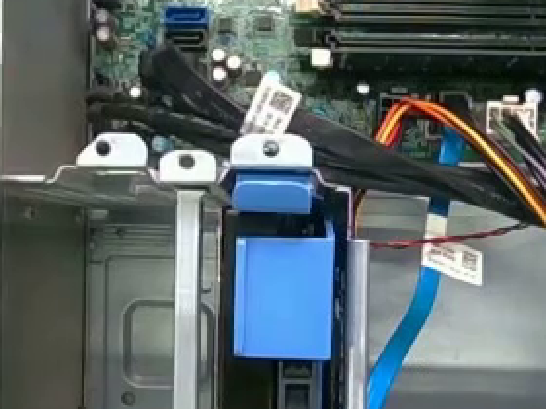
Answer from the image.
In camera coordinates, the point at (80,84) has a depth of 295 mm.
The point at (330,318) sits 168 mm from the camera.
Seen from the camera, the point at (67,36) lies at a depth of 278 mm.
Looking through the camera, the point at (437,30) is about 303 mm away.
A straight line from the point at (437,30) to the point at (330,318) would be 172 mm long.
